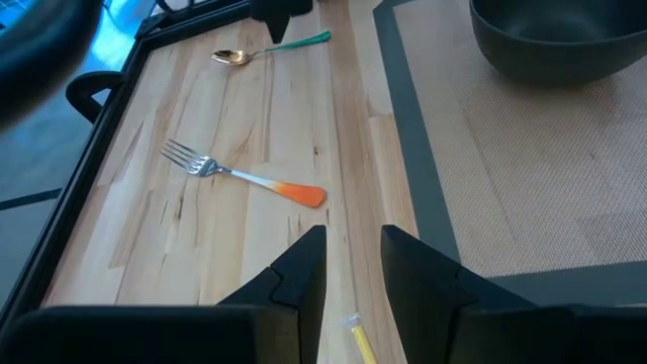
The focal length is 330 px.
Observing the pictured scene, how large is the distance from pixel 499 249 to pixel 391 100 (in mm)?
190

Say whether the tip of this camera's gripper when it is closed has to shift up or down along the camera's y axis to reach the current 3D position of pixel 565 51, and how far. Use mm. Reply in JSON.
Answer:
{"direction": "up", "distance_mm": 119}

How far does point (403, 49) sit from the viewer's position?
0.399 metres

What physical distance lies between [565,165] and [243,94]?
369mm

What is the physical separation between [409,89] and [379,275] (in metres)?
0.209

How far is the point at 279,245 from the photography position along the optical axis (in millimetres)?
297

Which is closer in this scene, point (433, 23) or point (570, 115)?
point (570, 115)

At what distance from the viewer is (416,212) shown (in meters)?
0.276

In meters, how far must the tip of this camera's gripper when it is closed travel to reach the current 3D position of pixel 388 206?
0.183

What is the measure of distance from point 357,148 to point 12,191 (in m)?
2.524

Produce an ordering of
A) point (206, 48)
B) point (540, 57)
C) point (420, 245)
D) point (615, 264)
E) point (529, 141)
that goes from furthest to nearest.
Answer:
point (206, 48), point (529, 141), point (540, 57), point (615, 264), point (420, 245)

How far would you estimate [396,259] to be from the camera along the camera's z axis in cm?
8.8

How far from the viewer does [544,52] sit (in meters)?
0.249

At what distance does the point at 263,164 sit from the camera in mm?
359

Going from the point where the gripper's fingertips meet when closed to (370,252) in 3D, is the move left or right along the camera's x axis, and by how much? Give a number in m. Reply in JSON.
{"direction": "right", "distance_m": 0.026}

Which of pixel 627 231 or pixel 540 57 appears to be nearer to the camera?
pixel 627 231

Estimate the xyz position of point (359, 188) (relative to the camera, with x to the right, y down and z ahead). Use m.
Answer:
(0.031, 0.003, 0.306)

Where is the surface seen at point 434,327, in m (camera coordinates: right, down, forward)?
(0.022, 0.029, 0.067)

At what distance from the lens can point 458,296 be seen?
61mm

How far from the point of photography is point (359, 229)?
28.3 cm

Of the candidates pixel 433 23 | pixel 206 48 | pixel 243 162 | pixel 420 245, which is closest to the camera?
pixel 420 245

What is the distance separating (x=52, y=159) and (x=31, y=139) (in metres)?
0.447

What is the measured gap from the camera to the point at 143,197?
384 millimetres

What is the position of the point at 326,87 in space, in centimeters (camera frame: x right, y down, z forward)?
(0.0, -11.9, 39.9)

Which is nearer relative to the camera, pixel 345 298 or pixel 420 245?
pixel 420 245

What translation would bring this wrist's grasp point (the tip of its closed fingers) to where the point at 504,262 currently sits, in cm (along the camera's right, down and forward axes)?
(11.9, 3.7, 12.5)

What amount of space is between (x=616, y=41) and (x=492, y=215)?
0.484 feet
